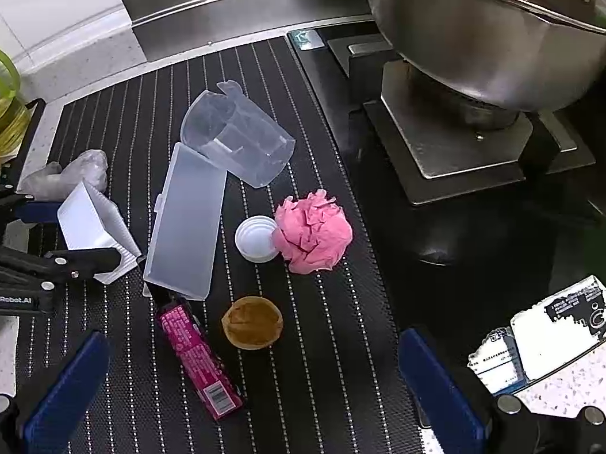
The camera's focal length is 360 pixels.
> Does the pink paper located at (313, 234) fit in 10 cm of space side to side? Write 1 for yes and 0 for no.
1
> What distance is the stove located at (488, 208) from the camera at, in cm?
Around 22.3 cm.
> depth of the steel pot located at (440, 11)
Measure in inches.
Maybe 5.9 in.
